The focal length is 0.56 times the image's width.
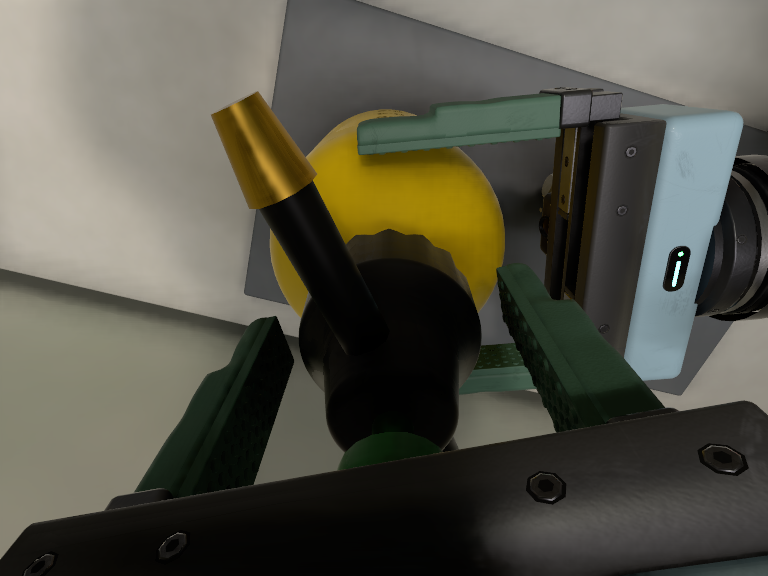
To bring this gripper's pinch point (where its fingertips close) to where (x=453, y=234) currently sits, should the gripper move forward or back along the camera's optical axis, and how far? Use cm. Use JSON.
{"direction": "forward", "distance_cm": 2.2}

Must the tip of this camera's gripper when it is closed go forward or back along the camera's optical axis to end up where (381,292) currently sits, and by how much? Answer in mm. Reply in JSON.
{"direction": "back", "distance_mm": 30}

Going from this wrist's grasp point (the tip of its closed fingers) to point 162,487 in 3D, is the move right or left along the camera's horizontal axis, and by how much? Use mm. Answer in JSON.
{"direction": "left", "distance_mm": 47}

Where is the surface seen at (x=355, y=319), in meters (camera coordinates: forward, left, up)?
(0.102, 0.007, -0.007)

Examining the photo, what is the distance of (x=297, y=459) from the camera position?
11.25 inches

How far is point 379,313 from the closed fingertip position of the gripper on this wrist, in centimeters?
4.5

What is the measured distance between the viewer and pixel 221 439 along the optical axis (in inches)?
3.98

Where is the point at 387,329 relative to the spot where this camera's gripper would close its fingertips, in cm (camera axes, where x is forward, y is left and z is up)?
(-4.2, 0.1, -0.1)

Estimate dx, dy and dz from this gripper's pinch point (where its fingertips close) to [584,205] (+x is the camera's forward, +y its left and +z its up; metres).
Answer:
(0.029, -0.081, 0.044)

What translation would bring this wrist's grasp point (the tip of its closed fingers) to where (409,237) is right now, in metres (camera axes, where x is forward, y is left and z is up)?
(-0.005, -0.007, 0.027)

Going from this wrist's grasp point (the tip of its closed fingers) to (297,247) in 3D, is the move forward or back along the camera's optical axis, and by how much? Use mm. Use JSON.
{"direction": "back", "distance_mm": 61}

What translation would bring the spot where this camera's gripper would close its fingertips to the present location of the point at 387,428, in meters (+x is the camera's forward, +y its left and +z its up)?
(-0.053, 0.001, -0.022)

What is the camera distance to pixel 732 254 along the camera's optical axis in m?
0.161

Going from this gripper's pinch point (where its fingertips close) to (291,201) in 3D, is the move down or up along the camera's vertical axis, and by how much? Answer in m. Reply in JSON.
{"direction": "up", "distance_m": 0.027}

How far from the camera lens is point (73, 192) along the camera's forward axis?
0.327 meters

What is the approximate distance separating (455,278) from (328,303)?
0.048m

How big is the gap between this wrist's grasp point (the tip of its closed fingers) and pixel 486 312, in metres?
0.226

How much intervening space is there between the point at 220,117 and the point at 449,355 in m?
0.076

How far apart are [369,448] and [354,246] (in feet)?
0.236

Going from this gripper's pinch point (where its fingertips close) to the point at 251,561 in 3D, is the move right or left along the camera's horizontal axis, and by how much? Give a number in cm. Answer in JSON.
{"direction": "left", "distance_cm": 1.9}
